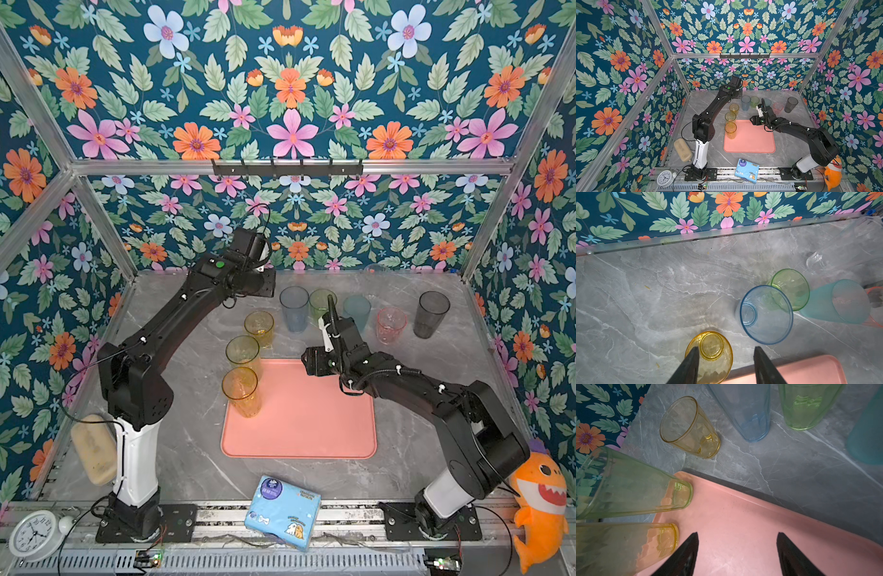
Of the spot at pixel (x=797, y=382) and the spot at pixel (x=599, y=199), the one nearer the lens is the spot at pixel (x=599, y=199).
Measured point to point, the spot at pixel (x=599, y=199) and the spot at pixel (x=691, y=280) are 23.5 cm apart.
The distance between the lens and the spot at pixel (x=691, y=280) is 31.9 cm.
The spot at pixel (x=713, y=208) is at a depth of 30.9 cm.
